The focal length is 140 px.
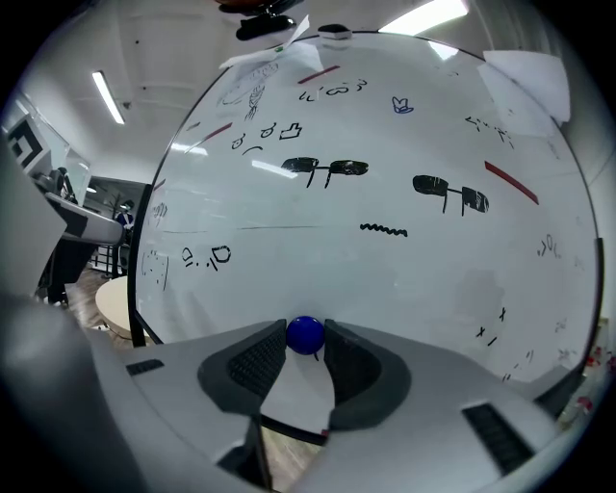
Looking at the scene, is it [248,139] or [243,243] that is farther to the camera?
[248,139]

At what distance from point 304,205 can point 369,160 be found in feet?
0.228

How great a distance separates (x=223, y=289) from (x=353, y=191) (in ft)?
0.494

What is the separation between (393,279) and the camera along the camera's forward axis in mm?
93

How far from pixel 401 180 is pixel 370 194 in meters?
0.030

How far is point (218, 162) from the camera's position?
0.162m

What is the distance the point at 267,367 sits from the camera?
0.247 feet

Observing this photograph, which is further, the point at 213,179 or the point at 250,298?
the point at 213,179

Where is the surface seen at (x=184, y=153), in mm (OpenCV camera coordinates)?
(-244, -189, 206)

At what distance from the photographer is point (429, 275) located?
0.281ft

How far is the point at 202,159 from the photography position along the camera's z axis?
0.178 meters

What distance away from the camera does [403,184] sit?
0.099 m

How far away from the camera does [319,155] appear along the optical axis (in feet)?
0.401

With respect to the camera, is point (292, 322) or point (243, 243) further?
point (243, 243)

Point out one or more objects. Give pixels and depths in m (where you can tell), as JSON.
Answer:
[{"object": "red stroke", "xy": [512, 181]}, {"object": "magnet", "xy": [305, 335], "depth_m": 0.100}]

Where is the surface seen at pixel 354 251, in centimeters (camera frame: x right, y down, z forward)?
(3.5, 0.2, 10.3)

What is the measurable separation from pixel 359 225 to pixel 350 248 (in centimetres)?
1.9

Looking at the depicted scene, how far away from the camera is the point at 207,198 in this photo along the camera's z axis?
0.514 ft
